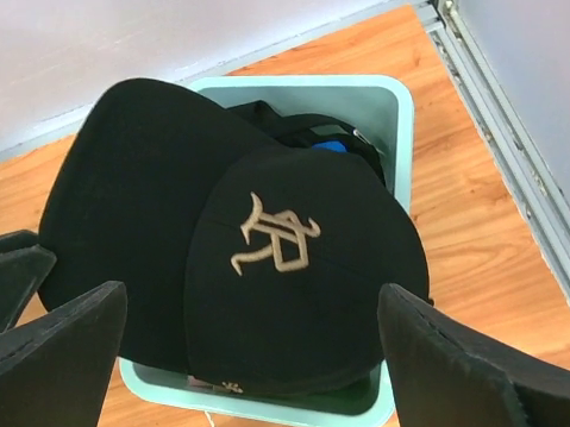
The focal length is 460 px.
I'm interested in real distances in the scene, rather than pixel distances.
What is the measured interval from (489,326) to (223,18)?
46.7cm

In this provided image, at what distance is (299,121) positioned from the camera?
0.437m

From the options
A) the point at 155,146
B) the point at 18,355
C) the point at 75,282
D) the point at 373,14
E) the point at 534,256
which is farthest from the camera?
the point at 373,14

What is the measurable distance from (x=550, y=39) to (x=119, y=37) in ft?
1.546

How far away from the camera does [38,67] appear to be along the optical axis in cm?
56.0

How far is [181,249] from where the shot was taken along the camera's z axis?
24.6cm

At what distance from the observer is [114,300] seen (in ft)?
0.452

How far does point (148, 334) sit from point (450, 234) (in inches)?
14.04

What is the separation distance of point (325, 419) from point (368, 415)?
0.098 ft

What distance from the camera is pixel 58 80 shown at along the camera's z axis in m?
0.588

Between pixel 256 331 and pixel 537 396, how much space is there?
20.2 cm

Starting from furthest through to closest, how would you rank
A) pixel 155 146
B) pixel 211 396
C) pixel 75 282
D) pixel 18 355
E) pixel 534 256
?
1. pixel 534 256
2. pixel 211 396
3. pixel 155 146
4. pixel 75 282
5. pixel 18 355

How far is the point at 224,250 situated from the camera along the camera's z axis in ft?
0.821

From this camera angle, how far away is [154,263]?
238 millimetres

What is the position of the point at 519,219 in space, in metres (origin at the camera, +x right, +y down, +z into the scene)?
(0.244, 0.007, 0.488)

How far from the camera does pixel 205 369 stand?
25.8 cm

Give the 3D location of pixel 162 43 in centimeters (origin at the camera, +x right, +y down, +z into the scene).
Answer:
(-15.5, -21.5, 58.8)

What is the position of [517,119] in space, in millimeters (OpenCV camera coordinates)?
(280, -113, 570)

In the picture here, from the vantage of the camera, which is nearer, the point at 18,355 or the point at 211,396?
the point at 18,355

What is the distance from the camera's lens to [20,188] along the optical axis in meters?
0.621

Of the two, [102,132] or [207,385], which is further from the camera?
[207,385]

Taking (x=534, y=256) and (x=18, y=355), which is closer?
(x=18, y=355)

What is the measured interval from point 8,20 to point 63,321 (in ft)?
1.702
